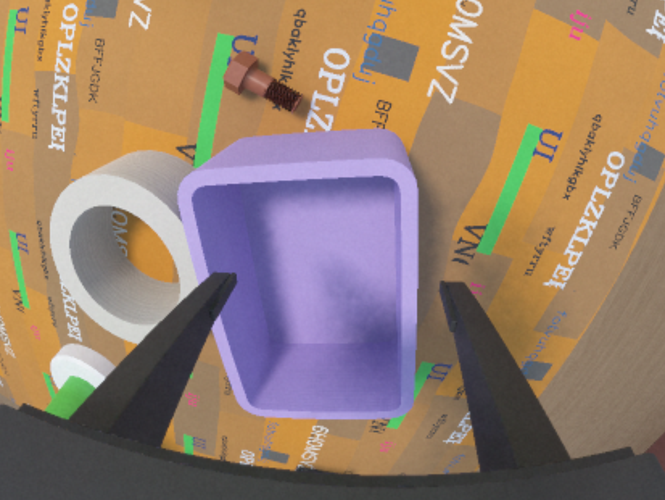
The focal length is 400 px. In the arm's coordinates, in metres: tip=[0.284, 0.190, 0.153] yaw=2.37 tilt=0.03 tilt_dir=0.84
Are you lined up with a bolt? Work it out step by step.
Bolt: pixel (260, 83)
Going straight down, the gripper lands at: (350, 193)
Error right in the image ~ -0.044 m
Error up in the image ~ 0.061 m
Image right, in the arm's axes = (cos(yaw), sin(yaw)) = (cos(2.37), sin(2.37)) = (-0.717, 0.697)
Image up, in the arm's axes = (-sin(yaw), cos(yaw)) = (-0.697, -0.717)
Move = error right * image right + error up * image up = -0.044 * (-0.717, 0.697) + 0.061 * (-0.697, -0.717) = (-0.011, -0.074) m
New position = tip + move = (0.284, 0.190) + (-0.011, -0.074) = (0.273, 0.116) m
Length of the move = sqrt((-0.011)**2 + (-0.074)**2) = 0.075 m
Lined up (within 0.02 m)? 0.075 >= 0.02, so no
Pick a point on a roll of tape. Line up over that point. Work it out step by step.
Roll of tape: pixel (100, 252)
Going straight down, the gripper lands at: (350, 193)
Error right in the image ~ -0.161 m
Error up in the image ~ -0.037 m
Image right, in the arm's axes = (cos(yaw), sin(yaw)) = (cos(2.37), sin(2.37)) = (-0.717, 0.697)
Image up, in the arm's axes = (-sin(yaw), cos(yaw)) = (-0.697, -0.717)
Move = error right * image right + error up * image up = -0.161 * (-0.717, 0.697) + (-0.037) * (-0.697, -0.717) = (0.141, -0.086) m
New position = tip + move = (0.284, 0.190) + (0.141, -0.086) = (0.425, 0.104) m
Length of the move = sqrt(0.141**2 + (-0.086)**2) = 0.165 m
Lined up to begin with (within 0.02 m)? 0.165 >= 0.02, so no
